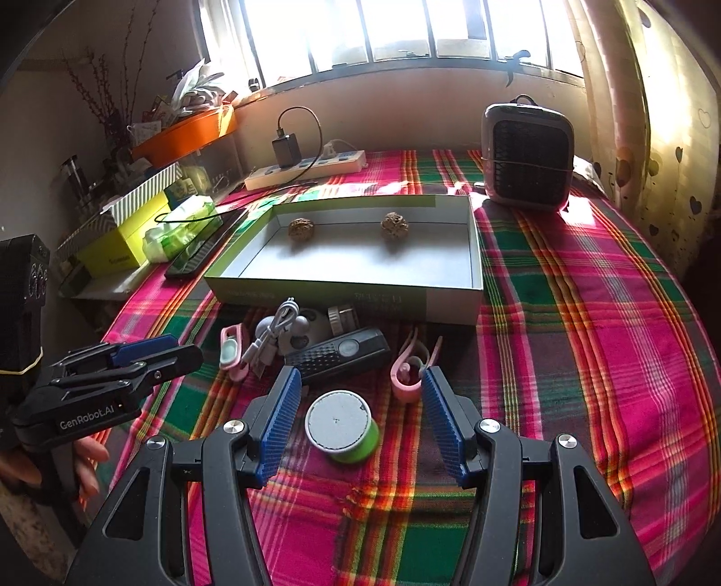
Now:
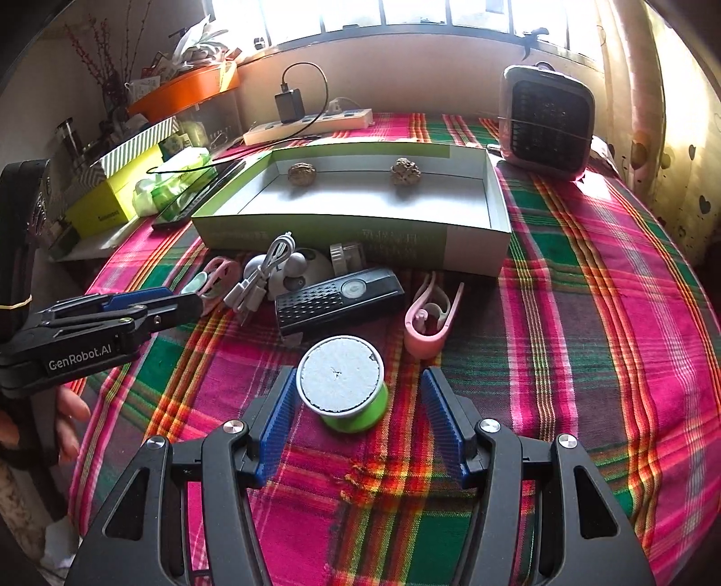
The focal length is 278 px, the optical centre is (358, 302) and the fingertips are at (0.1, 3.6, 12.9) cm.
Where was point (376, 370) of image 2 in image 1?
[365, 417]
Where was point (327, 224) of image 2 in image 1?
[325, 289]
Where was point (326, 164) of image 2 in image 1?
[323, 217]
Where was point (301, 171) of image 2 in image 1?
[300, 227]
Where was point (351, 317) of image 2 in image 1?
[347, 371]
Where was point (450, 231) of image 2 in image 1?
[430, 293]
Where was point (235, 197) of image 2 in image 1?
[241, 254]
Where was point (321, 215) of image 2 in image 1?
[319, 281]
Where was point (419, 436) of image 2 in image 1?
[404, 465]
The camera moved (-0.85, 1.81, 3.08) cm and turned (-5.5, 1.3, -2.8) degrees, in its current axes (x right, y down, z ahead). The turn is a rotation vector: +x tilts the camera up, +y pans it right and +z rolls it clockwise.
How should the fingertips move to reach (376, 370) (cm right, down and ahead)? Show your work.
In image 1: (365, 417)
Lens distortion: small
With the camera's turn undone = (365, 417) rotated by (5.5, -1.3, 2.8) degrees = (354, 387)
Shift in x = 354 - 376 = -22 px
Pixels from centre = 354 - 358 = -4 px
Depth = (focal length · move right - pixels from centre · move ahead) / shift = (278 · (-0.85) - (-4) · 3.08) / (-22) = (-236.3 - (-12.32)) / (-22) = -223.98 / (-22) = 10.2 cm
Right of the camera = (x - centre x) · depth / focal length = (376 - 358) · 10.2 / 278 = 0.7 cm
Down from the camera = (y - centre y) · depth / focal length = (370 - 302) · 10.2 / 278 = 2.5 cm
From the fingertips = (right, down, depth) - fingertips = (0.7, 2.5, 10.2) - (0.1, 3.6, 12.9) = (0.6, -1.1, -2.7) cm
Between the fingers? maybe
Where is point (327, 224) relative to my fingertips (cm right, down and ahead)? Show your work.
In image 1: (325, 289)
Lens distortion: too large to triangulate
Estimated depth ≈ 16.7 cm
Right of the camera ≈ -1.9 cm
Down from the camera ≈ -4.9 cm
From the fingertips = (right, down, depth) - fingertips = (-1.9, -4.9, 16.7) - (0.1, 3.6, 12.9) = (-2.0, -8.5, 3.8) cm
Between the fingers? no
